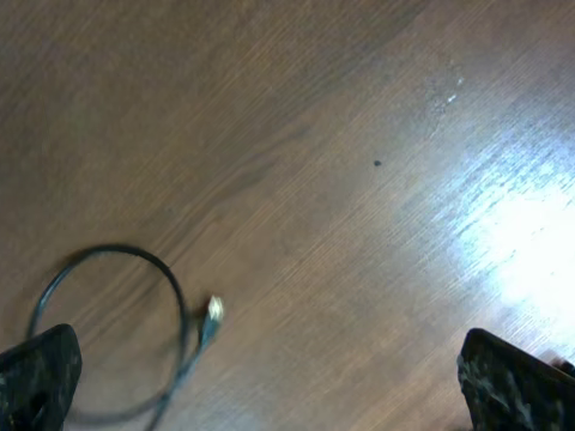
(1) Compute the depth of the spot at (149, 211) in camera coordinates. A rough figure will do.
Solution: That's 0.31 meters.
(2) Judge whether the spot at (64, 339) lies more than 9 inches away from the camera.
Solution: no
